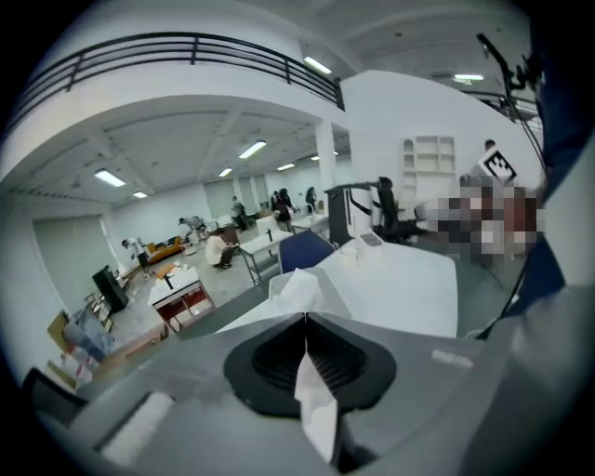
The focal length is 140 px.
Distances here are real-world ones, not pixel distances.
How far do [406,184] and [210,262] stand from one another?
417.2cm

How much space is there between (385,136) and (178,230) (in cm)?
671.6

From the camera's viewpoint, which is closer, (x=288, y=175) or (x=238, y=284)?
(x=238, y=284)

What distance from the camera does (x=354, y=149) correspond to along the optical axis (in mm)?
2560

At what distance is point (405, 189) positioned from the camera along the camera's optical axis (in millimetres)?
2143

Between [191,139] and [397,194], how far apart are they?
4051 mm

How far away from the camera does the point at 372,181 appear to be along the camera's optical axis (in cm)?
256.4

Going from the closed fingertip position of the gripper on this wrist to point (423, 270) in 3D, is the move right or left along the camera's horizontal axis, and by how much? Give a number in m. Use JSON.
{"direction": "right", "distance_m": 0.535}

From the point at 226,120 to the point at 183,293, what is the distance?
97.61 inches

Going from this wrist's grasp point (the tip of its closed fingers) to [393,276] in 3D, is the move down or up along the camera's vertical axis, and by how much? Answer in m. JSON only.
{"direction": "down", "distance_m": 0.091}

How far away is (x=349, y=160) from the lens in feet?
14.698

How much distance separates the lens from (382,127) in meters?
1.951

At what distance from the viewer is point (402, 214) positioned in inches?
79.78

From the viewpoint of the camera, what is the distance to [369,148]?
231.8 cm

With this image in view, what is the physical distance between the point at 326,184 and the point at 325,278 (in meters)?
2.398

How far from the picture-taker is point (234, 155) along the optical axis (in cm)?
347.7

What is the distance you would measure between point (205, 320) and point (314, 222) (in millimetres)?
2084

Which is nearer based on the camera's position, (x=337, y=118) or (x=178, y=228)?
(x=337, y=118)

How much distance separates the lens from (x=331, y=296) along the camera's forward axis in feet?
1.277

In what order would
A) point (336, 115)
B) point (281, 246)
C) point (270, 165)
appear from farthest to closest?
1. point (270, 165)
2. point (336, 115)
3. point (281, 246)

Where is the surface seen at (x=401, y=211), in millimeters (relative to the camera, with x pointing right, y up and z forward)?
(1646, 505, 2014)

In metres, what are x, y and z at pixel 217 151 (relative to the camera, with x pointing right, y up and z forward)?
(-2.091, 2.251, 2.799)

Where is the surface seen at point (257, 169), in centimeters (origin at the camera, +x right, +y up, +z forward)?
(-163.7, 265.5, 467.6)

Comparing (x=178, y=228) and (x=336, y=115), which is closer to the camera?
(x=336, y=115)

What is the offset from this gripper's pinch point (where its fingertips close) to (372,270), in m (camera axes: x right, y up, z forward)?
(0.308, -0.073, 0.473)

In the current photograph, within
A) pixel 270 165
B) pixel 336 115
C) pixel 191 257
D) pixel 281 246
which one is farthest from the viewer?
pixel 270 165

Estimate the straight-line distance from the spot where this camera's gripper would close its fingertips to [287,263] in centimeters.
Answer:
73.6
